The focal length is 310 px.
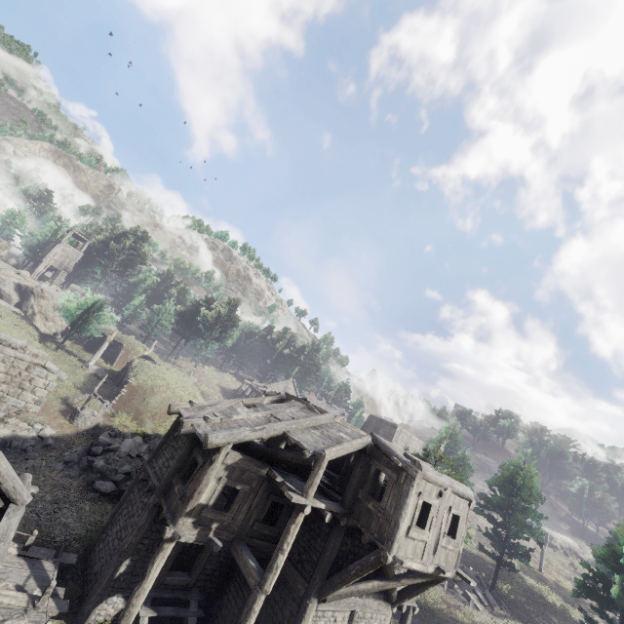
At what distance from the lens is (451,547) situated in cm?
1227

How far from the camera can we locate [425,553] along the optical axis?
445 inches

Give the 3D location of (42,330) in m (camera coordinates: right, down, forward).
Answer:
(-33.56, 2.25, 38.84)

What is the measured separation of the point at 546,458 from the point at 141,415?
93477 millimetres

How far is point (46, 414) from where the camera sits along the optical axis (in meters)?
21.3

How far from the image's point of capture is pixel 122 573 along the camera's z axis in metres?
11.8

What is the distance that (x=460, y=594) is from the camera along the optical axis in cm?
2269

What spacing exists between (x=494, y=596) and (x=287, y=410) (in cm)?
2421

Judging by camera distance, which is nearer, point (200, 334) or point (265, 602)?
point (265, 602)

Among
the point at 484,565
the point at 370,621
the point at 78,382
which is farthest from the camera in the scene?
the point at 484,565

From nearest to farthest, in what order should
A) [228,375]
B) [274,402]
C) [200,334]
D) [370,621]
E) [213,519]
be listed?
[213,519], [370,621], [274,402], [200,334], [228,375]

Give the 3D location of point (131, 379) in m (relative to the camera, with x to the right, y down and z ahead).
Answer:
(-15.37, 5.76, 26.52)

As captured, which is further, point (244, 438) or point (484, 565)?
point (484, 565)

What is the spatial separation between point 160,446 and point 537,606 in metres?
34.0

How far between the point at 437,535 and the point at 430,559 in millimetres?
809

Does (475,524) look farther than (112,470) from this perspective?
Yes

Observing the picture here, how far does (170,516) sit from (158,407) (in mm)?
17854

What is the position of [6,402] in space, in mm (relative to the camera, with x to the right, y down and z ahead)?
(-15185, 4480, 15500)

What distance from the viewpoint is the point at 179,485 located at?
12.1m

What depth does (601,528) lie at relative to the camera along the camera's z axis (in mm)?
75625

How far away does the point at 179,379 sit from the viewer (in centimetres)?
3231

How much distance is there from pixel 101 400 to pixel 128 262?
39971 mm

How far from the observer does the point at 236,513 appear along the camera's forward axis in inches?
477
